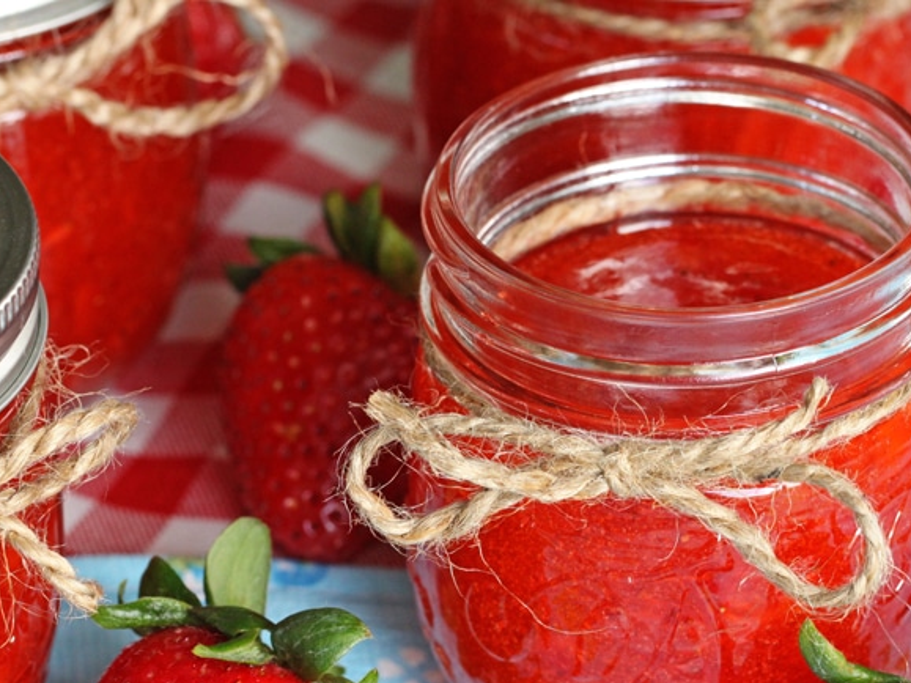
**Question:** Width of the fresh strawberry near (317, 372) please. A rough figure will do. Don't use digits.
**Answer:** three centimetres

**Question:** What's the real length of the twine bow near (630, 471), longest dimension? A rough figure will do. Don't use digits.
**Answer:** seven centimetres

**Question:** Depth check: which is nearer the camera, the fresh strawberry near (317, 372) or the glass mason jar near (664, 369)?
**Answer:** the glass mason jar

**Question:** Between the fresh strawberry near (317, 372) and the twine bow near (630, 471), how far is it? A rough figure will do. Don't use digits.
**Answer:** ten centimetres

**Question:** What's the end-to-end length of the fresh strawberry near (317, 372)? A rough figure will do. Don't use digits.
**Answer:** six centimetres

